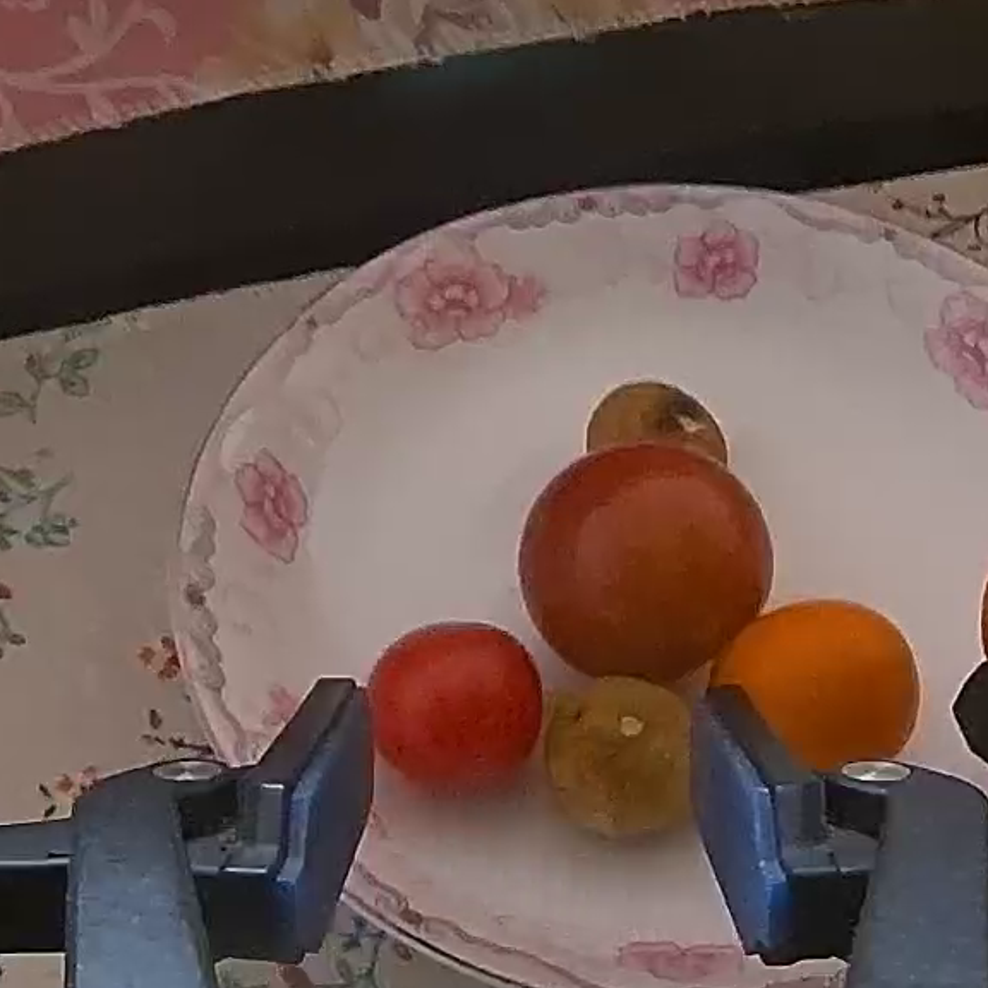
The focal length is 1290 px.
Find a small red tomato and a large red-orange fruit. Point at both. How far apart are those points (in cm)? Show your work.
Small red tomato: pixel (453, 705), depth ≈ 19.7 cm
Large red-orange fruit: pixel (647, 565), depth ≈ 20.3 cm
Offset across the image ≈ 3.7 cm
Depth offset = 20.3 - 19.7 = 0.6 cm
Total distance = √(offset across the image² + depth offset²) = √(3.7² + 0.6²) = 3.7 cm
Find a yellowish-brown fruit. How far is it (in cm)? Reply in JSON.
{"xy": [621, 762], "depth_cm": 19.2}
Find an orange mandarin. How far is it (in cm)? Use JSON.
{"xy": [819, 685], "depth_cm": 19.4}
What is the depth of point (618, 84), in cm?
30.4
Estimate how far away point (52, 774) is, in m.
0.217
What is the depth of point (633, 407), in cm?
24.0
